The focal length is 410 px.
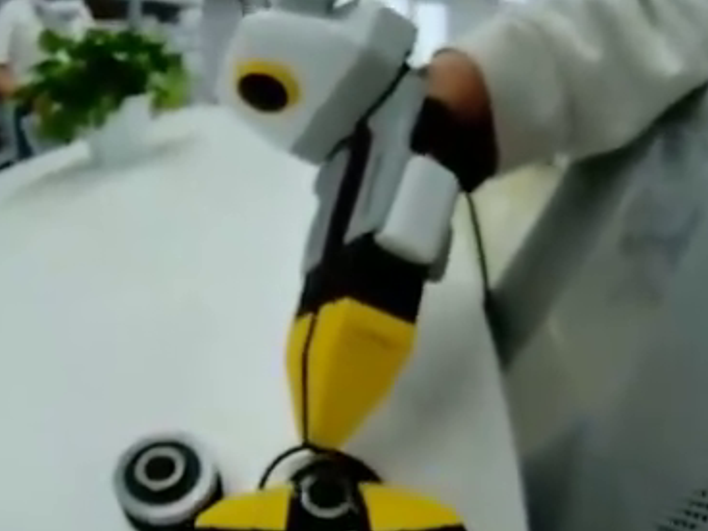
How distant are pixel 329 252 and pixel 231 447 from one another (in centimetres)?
9.4

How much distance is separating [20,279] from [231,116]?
1.09 meters

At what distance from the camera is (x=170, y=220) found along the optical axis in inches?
15.81

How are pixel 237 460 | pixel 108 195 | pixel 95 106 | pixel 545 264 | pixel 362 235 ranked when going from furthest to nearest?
1. pixel 95 106
2. pixel 108 195
3. pixel 545 264
4. pixel 237 460
5. pixel 362 235

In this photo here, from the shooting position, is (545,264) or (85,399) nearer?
(85,399)

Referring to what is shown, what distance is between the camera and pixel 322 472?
0.13 metres

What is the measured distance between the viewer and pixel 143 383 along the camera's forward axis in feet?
0.62

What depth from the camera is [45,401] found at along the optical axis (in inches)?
6.60

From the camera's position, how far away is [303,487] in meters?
0.12

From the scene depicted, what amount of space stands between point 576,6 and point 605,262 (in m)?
0.15

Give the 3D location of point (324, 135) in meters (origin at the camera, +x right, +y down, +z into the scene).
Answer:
(-0.012, -0.057, 0.173)

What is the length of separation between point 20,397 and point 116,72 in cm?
63.3

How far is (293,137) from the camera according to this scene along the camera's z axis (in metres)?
0.17

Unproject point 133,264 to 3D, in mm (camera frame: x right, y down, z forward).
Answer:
(-185, -3, 310)

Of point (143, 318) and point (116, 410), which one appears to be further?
point (143, 318)

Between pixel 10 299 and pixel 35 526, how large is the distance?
0.773ft

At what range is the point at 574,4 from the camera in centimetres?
17.4

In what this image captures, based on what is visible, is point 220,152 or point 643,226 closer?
point 643,226

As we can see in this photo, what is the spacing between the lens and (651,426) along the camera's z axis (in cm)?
13.3

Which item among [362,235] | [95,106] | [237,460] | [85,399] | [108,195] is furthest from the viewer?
[95,106]

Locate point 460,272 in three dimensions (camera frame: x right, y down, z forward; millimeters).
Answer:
(82, 4, 307)

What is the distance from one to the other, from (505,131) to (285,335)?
16.6 cm

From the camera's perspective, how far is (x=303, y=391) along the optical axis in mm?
132
